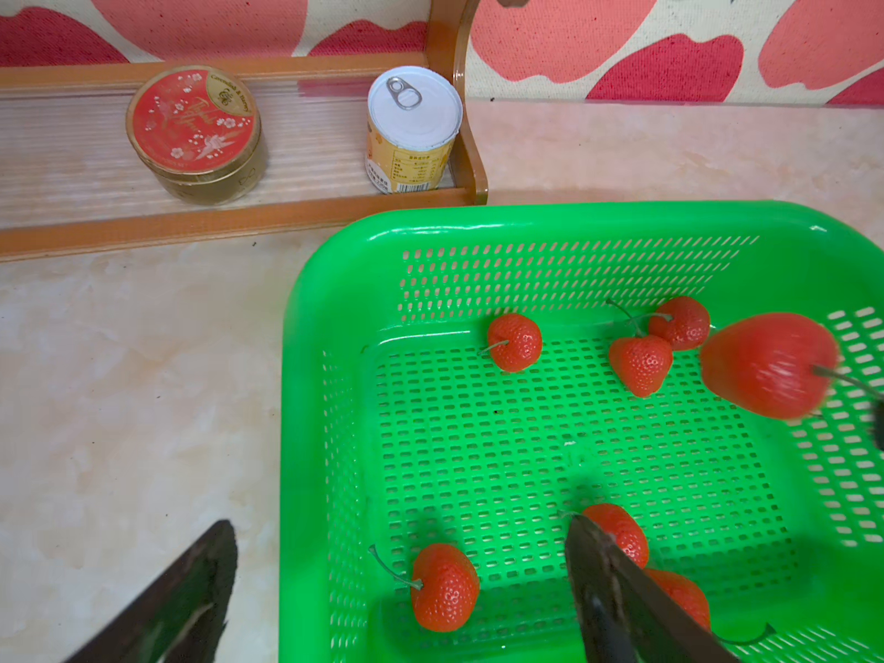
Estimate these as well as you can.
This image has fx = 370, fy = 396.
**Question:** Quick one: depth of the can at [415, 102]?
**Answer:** ~0.287 meters

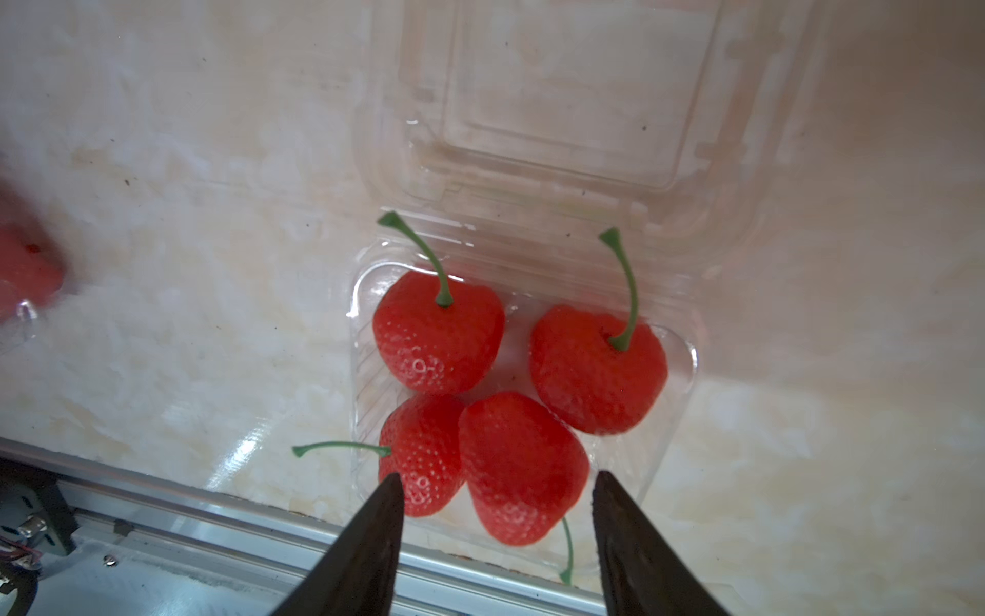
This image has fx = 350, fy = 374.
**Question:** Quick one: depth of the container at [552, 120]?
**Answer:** ~0.104 meters

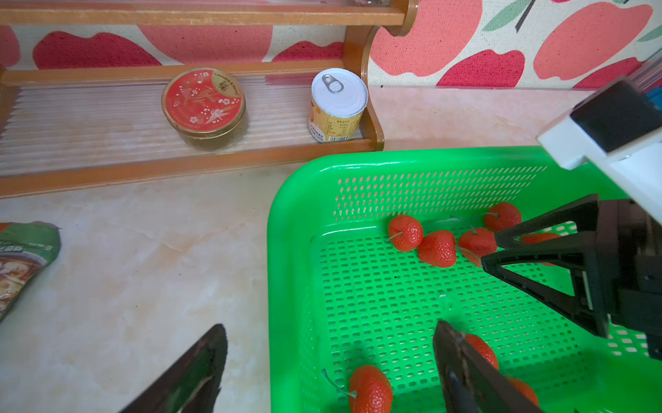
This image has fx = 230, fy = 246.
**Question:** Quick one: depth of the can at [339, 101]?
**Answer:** ~0.292 meters

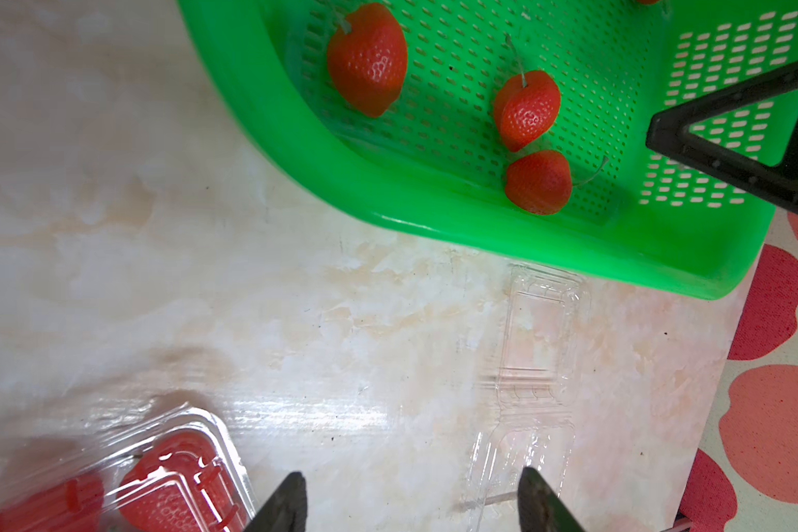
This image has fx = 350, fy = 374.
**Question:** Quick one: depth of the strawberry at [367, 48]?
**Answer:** ~0.156 meters

